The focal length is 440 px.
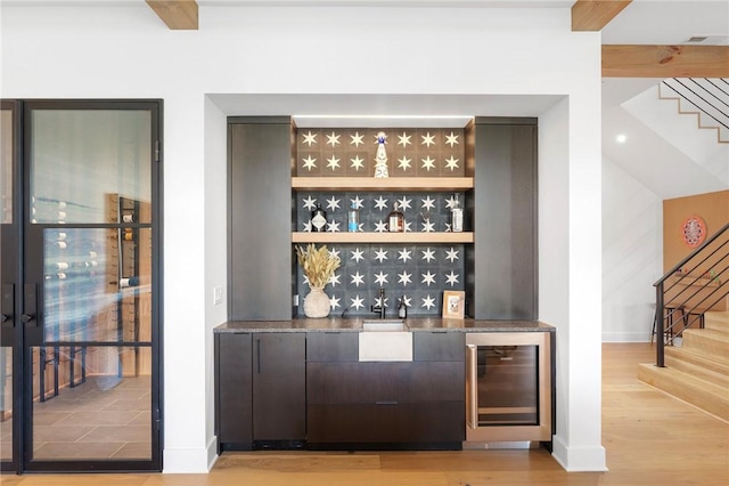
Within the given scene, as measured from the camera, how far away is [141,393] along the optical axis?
113 inches

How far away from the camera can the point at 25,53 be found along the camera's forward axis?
2.82m

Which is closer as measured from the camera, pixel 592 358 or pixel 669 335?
pixel 592 358

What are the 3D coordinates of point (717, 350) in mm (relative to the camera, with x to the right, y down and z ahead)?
(3579, 1093, 4516)

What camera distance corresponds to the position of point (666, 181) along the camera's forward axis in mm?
6230

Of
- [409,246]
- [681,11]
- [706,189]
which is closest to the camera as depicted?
[681,11]

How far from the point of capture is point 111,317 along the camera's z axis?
2848mm

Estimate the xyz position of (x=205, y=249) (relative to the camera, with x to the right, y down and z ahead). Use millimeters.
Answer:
(-1036, 41, 2900)

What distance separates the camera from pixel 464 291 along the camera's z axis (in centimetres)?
368

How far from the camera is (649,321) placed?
6641 mm

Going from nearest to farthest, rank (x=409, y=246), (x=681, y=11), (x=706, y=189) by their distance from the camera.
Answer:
(x=681, y=11), (x=409, y=246), (x=706, y=189)

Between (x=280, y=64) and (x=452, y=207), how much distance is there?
179 centimetres

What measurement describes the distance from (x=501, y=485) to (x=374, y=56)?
9.08 feet

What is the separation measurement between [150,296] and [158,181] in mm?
732

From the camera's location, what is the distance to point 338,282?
3.76 m

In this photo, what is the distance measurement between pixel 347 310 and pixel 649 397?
9.95 feet

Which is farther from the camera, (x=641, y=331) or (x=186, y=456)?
(x=641, y=331)

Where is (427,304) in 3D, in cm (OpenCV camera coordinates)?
(53, 51, 375)

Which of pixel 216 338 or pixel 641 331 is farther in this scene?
pixel 641 331

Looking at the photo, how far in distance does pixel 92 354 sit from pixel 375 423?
1.90 meters

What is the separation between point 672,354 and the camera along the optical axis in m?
4.82

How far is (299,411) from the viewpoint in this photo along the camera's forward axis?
3061 millimetres

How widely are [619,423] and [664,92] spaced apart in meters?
4.35
